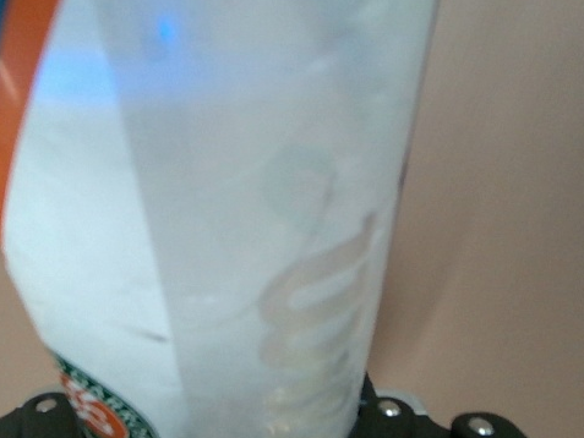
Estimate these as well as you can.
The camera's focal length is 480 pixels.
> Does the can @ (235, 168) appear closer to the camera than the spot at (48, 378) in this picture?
yes
